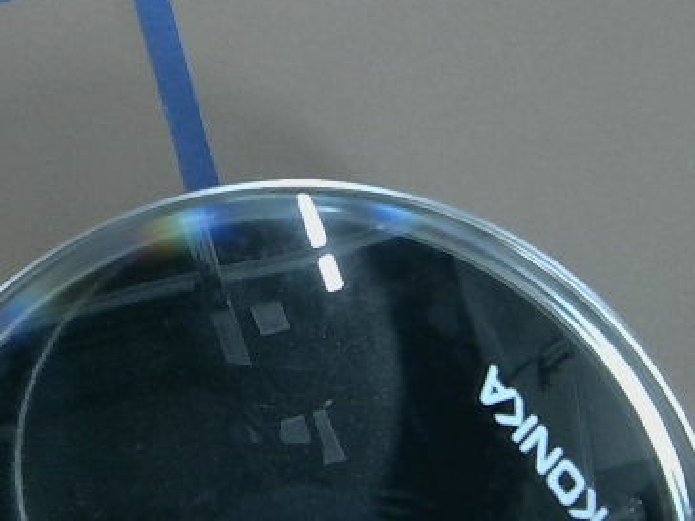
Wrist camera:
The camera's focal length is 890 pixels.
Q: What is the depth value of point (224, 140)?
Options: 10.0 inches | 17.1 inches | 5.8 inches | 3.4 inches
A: 10.0 inches
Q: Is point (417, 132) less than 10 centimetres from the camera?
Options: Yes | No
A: No
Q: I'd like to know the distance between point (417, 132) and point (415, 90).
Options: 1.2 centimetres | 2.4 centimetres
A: 1.2 centimetres
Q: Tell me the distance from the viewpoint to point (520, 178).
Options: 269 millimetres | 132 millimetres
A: 269 millimetres
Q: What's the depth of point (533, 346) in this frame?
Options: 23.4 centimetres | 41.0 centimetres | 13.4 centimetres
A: 23.4 centimetres
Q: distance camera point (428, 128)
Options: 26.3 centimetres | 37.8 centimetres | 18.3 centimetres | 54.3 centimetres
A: 26.3 centimetres
